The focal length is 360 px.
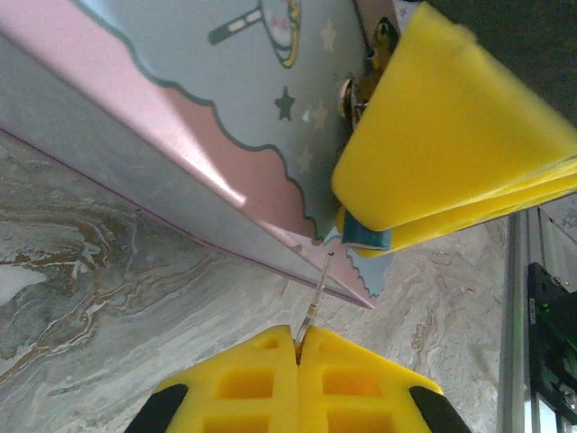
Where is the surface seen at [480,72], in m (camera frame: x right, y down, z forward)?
(0.030, -0.023, 0.055)

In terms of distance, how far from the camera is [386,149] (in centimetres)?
6.6

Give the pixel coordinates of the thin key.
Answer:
[313,302]

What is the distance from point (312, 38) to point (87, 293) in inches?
6.37

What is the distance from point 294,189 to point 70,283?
0.146 m

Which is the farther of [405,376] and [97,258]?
[97,258]

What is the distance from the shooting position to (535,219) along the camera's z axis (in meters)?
0.585

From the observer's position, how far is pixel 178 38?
56mm

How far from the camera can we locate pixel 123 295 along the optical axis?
18.1cm

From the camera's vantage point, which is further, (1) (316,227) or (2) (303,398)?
(1) (316,227)

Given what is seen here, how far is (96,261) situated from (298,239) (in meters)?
0.142

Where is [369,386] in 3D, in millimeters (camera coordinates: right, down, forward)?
(15, 34, 71)

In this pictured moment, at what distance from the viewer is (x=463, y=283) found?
357 millimetres

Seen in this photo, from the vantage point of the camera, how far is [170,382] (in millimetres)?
66

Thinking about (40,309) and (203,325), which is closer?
(40,309)

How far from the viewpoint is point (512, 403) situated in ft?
0.963

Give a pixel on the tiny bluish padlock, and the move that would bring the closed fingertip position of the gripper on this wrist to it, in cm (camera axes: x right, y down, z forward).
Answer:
(366, 237), offset (1.5, -3.0, -1.3)

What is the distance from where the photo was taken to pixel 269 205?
0.078 meters

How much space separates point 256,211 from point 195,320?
0.455 ft
